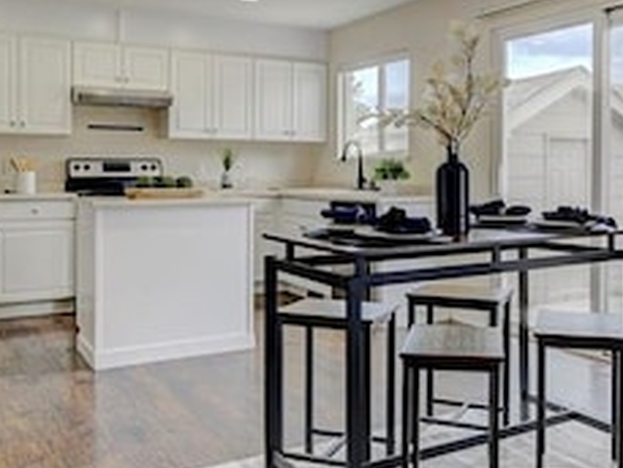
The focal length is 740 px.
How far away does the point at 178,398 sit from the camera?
12.7ft

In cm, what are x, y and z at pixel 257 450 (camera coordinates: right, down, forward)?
(-20, 89, 314)

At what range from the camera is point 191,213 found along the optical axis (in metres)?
4.69

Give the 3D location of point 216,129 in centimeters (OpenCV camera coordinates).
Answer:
(-86, -101, 712)

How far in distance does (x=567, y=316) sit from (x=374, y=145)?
443cm

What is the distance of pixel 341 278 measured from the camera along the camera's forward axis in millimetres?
2178

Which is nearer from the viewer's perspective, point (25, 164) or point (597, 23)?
point (597, 23)

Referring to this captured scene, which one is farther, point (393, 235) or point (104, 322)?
point (104, 322)

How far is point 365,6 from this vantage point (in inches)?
249

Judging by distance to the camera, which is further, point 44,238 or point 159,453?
point 44,238

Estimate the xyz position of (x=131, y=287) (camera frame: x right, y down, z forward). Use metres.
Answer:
(-1.03, 0.30, 4.53)

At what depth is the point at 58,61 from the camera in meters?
6.46

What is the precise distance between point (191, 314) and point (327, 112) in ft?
11.3

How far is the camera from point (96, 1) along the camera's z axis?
6482 mm

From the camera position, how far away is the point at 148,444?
3253 mm

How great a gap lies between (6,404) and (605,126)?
365 cm

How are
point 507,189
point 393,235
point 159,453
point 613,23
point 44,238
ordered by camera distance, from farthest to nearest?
point 44,238, point 507,189, point 613,23, point 159,453, point 393,235

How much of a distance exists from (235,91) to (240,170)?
33.7 inches

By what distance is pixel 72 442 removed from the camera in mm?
3318

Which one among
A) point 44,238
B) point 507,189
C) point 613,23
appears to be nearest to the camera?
point 613,23

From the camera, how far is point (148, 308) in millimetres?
4587

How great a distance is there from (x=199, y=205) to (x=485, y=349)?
286cm

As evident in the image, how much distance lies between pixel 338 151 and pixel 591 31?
3395 mm
